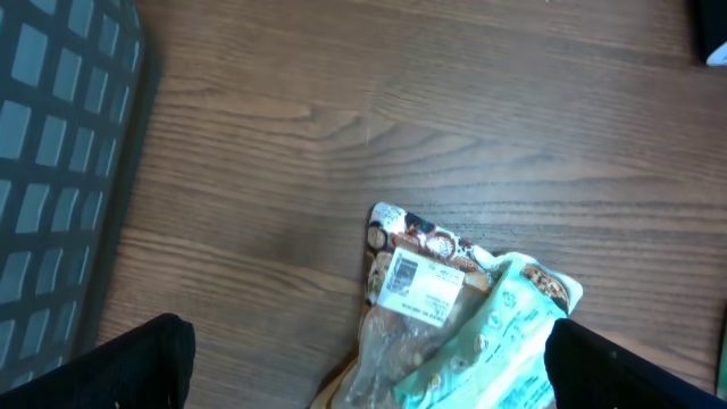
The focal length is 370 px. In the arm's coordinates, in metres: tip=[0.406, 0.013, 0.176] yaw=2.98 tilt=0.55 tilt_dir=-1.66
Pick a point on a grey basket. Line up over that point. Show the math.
Grey basket: at (72, 40)
Spot straight below the gripper: (373, 277)
Error right in the image ≈ -0.156 m
Error up in the image ≈ 0.125 m
Image right, in the arm's axes = (cos(yaw), sin(yaw)) = (cos(2.98), sin(2.98)) = (-0.987, 0.161)
Image up, in the arm's axes = (-sin(yaw), cos(yaw)) = (-0.161, -0.987)
Move = error right * image right + error up * image up = -0.156 * (-0.987, 0.161) + 0.125 * (-0.161, -0.987) = (0.134, -0.148) m
New position = tip + move = (0.406, 0.013) + (0.134, -0.148) = (0.540, -0.135) m
Distance to move = sqrt(0.134^2 + (-0.148)^2) = 0.200 m
Already lined up (within 0.02 m)? 0.200 >= 0.02, so no
